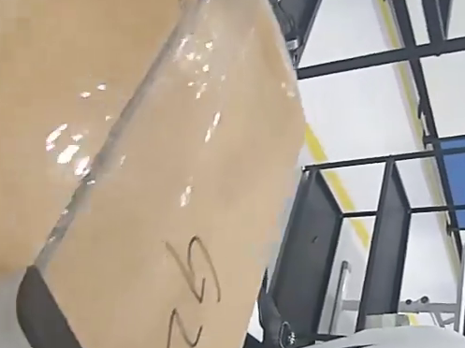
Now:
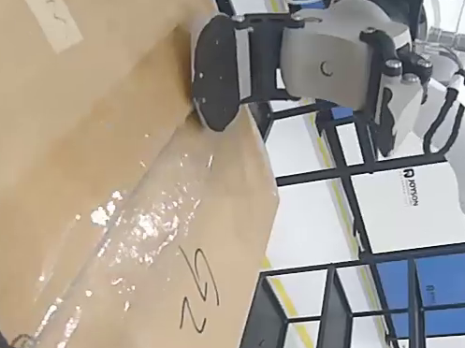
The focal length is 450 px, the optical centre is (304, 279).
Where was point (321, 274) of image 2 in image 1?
[378, 167]
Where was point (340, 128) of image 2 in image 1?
out of view
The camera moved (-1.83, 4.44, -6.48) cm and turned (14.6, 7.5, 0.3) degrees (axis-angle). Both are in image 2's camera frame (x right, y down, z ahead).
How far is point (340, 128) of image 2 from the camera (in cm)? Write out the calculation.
Match in image 1: out of view, so can't triangulate
Estimated depth ≈ 346.6 cm
